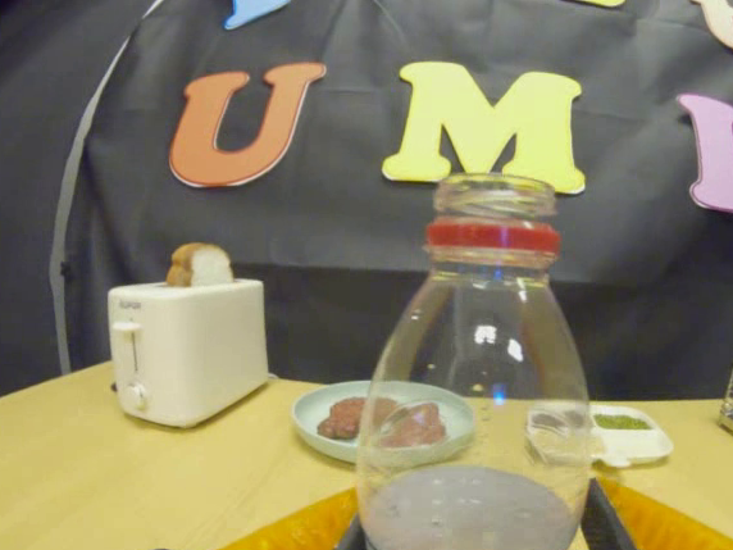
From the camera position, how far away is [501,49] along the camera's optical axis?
0.695 m

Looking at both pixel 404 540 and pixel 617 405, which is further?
pixel 617 405

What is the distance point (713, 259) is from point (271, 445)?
0.783 metres

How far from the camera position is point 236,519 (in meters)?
0.231

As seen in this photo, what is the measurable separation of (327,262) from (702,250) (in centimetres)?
66.3

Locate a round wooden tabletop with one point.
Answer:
[63, 478]

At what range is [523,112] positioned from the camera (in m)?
0.667

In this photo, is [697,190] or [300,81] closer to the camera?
[697,190]

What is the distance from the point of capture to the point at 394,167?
0.683 m

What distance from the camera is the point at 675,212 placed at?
59.5cm

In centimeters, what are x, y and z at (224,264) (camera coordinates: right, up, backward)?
(-19.1, 2.0, -54.2)

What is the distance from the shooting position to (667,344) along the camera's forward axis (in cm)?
57.8

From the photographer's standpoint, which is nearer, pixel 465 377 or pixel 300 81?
pixel 465 377

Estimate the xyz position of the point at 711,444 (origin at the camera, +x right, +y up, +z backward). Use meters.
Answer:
(0.368, -0.208, -0.306)

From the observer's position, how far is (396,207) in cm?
67.0

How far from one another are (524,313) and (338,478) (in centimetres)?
28.2

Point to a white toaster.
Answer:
[187,349]

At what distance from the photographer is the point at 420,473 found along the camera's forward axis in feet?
0.282

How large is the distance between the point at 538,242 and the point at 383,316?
1.824 feet
